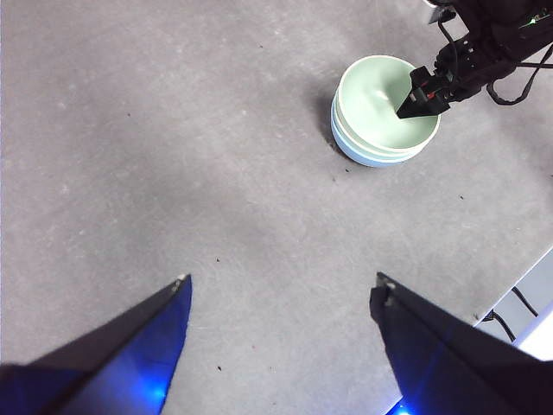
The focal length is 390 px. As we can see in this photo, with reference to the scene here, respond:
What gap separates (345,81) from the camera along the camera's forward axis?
0.511 metres

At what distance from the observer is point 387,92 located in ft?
1.789

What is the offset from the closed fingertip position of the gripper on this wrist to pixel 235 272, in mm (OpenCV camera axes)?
(-58, 52, 346)

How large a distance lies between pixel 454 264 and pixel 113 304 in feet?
1.402

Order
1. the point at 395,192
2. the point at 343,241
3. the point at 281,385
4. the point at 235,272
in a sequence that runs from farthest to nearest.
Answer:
the point at 395,192 > the point at 343,241 > the point at 235,272 > the point at 281,385

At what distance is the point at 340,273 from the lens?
49.5cm

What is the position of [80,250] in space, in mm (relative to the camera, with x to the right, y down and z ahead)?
(-241, 50, 469)

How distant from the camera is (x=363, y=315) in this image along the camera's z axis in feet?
1.574

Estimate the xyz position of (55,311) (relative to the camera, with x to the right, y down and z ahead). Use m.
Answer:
(-0.254, 0.116, 0.442)

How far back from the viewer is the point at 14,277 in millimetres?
450

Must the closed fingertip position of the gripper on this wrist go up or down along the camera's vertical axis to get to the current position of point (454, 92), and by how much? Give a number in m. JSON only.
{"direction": "up", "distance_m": 0.159}

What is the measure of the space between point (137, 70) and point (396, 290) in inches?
22.48

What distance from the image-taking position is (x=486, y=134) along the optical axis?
60.3 centimetres

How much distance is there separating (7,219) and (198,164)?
0.235 m

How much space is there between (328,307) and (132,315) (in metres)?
0.416

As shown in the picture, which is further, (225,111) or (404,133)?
(225,111)

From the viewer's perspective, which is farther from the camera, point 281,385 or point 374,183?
point 374,183

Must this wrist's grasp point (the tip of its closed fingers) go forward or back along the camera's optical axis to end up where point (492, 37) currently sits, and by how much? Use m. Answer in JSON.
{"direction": "forward", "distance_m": 0.235}

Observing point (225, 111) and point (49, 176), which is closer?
point (49, 176)

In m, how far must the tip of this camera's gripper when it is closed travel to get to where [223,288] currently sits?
0.353

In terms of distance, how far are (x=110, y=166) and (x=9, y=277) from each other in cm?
17.1

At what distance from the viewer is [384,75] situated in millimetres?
534

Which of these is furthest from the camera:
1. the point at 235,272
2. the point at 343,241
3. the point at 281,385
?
the point at 343,241

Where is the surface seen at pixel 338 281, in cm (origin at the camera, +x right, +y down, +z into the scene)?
(6.9, 9.2, 49.2)

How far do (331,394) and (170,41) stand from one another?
2.056ft

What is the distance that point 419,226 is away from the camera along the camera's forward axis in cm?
53.3

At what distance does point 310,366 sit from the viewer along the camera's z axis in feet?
0.261
